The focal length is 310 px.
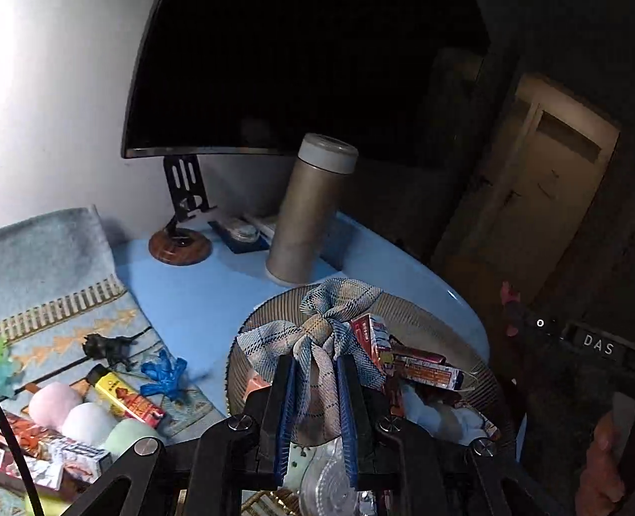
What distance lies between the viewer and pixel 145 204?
0.381 meters

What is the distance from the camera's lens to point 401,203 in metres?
1.140

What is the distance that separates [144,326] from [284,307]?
14.9cm

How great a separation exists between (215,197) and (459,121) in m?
0.784

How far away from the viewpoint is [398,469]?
0.058 meters

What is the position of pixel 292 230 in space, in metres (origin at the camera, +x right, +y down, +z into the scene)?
(-0.031, -0.035, 0.389)

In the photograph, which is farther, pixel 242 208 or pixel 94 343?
pixel 242 208

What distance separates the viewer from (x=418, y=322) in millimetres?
339

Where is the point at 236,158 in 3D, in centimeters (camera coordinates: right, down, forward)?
(-13.0, -16.2, 46.8)

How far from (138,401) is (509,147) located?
9.140 feet

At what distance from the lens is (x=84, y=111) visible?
24.5 cm

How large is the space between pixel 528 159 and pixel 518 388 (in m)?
3.644

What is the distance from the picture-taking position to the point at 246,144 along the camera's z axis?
33.5 cm

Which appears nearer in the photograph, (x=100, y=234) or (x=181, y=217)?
(x=100, y=234)

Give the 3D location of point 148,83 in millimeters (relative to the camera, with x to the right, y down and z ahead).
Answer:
(-145, -156, 208)

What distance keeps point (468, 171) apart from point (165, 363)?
173.5cm

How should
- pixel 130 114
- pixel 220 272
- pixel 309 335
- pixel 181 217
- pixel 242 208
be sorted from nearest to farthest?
1. pixel 309 335
2. pixel 130 114
3. pixel 181 217
4. pixel 220 272
5. pixel 242 208

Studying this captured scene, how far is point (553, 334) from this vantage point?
0.559 ft

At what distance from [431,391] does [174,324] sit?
0.264 metres

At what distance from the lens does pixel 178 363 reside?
229 millimetres

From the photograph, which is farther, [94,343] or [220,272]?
[220,272]

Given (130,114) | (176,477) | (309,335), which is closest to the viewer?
(176,477)

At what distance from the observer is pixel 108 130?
0.284 m
